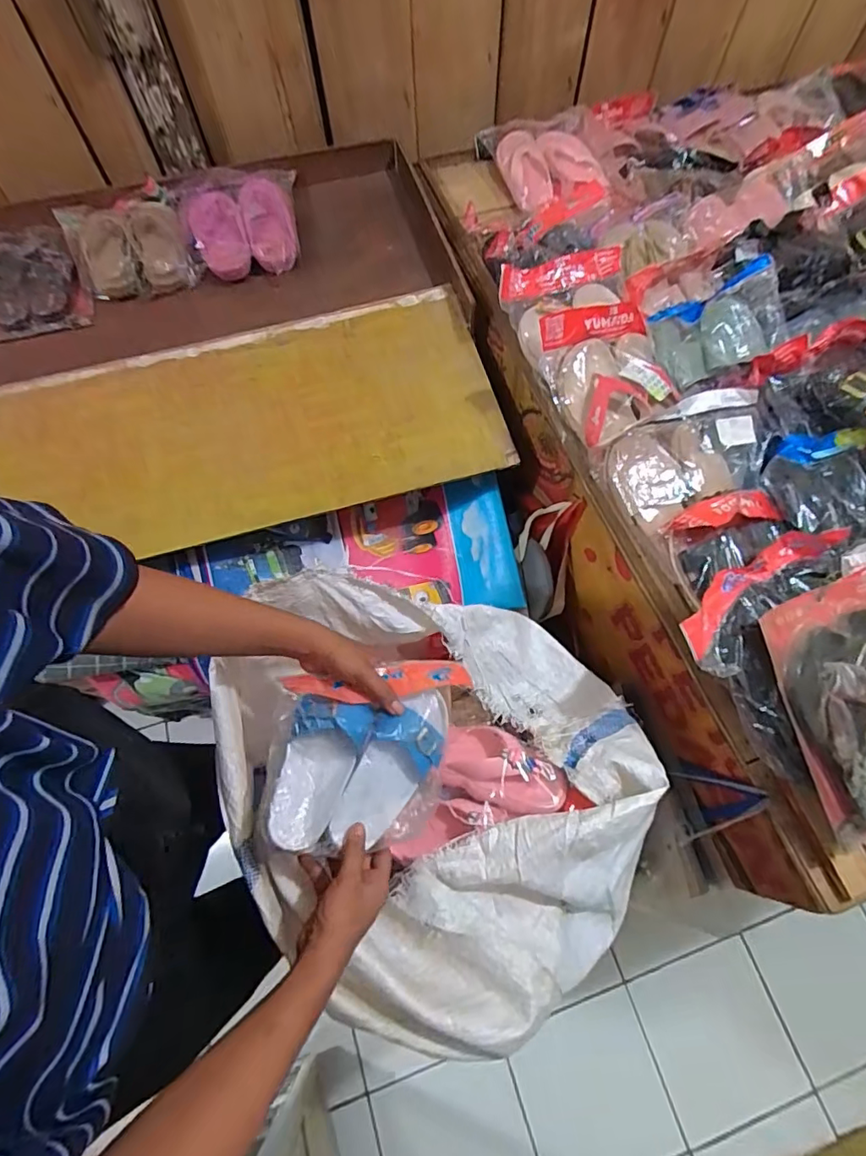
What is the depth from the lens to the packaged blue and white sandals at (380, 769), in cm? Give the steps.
Edges: (283, 685), (471, 685)
Physical size across the line of sight ~ 20.7 cm
Apparent size = 471 - 283 = 188 px
Focal length ~ 520 px
Distance = focal length * physical size / apparent size = 520 * 20.7 / 188 = 57.3 cm
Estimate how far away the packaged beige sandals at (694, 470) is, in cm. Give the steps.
Edges: (608, 485), (762, 410)
Physical size across the line of sight ~ 24.3 cm
Apparent size = sqrt((762 - 608)**2 + (485 - 410)**2) = 171 px
Distance = focal length * physical size / apparent size = 520 * 24.3 / 171 = 73.9 cm
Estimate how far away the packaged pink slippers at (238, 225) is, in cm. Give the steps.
Edges: (181, 219), (296, 219)
Physical size across the line of sight ~ 22.0 cm
Apparent size = 296 - 181 = 115 px
Distance = focal length * physical size / apparent size = 520 * 22.0 / 115 = 99.5 cm
